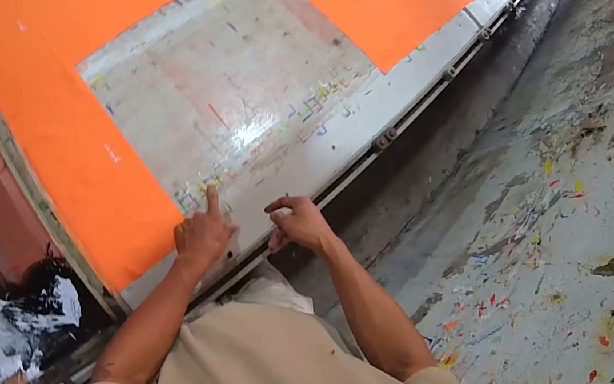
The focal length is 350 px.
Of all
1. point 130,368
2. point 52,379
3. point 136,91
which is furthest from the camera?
point 136,91

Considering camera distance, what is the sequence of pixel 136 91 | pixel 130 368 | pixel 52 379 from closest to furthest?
pixel 130 368, pixel 52 379, pixel 136 91

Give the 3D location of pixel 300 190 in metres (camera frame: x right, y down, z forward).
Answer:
(-0.013, -0.003, 0.724)

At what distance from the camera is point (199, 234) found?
0.566m

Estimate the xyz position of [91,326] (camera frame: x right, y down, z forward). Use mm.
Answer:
(-409, 272, 557)

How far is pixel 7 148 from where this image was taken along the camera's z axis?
470 mm

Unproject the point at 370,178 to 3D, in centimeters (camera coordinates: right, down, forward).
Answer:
(32.5, -6.7, 177.7)

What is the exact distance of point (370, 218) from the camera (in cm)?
154.3

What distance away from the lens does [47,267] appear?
52.9 centimetres

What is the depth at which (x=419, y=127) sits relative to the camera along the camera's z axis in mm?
1800

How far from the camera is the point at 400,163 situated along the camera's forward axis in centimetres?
175.7

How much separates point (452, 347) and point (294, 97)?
2.198 ft

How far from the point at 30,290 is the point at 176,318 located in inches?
13.77

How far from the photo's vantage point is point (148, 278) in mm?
608

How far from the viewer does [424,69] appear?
2.833 feet

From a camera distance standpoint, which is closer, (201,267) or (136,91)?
(201,267)

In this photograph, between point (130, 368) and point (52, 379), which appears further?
point (52, 379)

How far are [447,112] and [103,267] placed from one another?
1.785m

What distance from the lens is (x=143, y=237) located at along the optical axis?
607mm

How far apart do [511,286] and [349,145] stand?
0.516 meters

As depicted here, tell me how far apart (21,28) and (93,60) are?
287 millimetres

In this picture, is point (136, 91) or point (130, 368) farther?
point (136, 91)

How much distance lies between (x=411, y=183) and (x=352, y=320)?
1271 millimetres
